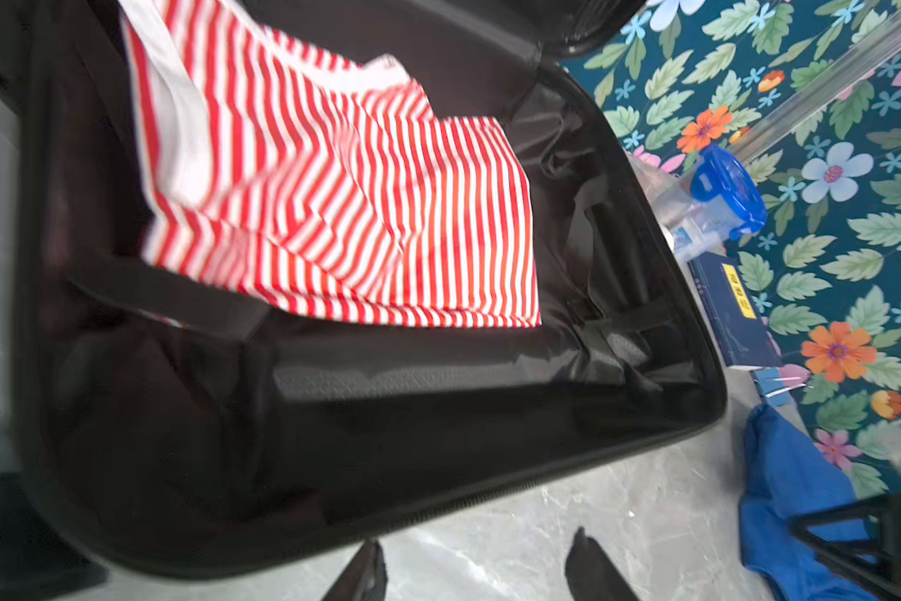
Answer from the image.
If a spotlight crossed the photo starting at the right edge, would it light the blue lid before or after lighting the centre?
Answer: before
In a list sorted by increasing x-coordinate, would an object exactly at the image centre come after or before the blue lid?
Answer: before
